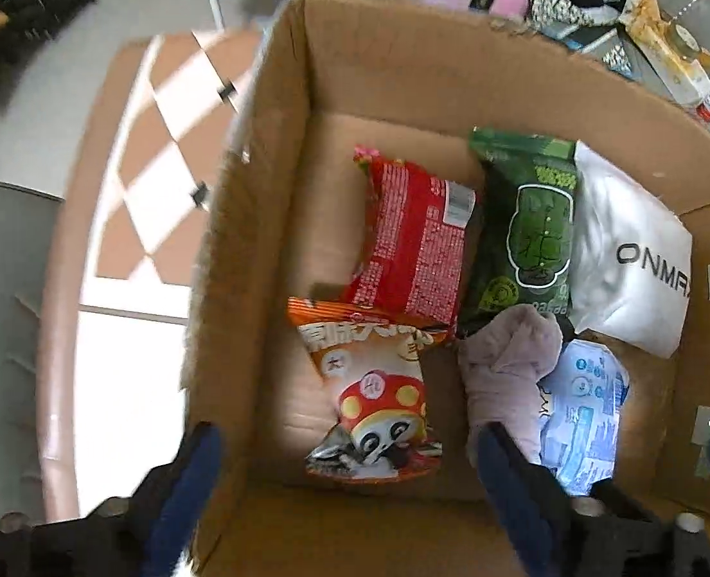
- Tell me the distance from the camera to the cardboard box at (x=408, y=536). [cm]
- 16.1 centimetres
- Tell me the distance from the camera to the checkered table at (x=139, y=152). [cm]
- 23.1 centimetres
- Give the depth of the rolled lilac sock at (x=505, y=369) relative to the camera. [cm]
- 18.3 centimetres
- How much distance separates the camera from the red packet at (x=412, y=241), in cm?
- 19.1 centimetres
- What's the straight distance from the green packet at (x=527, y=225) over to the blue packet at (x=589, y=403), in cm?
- 10.5 centimetres
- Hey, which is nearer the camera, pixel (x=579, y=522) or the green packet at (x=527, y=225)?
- Pixel (x=579, y=522)
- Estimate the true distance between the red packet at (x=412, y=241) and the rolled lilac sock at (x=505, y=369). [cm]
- 7.9 centimetres
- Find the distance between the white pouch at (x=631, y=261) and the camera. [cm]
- 17.2 centimetres
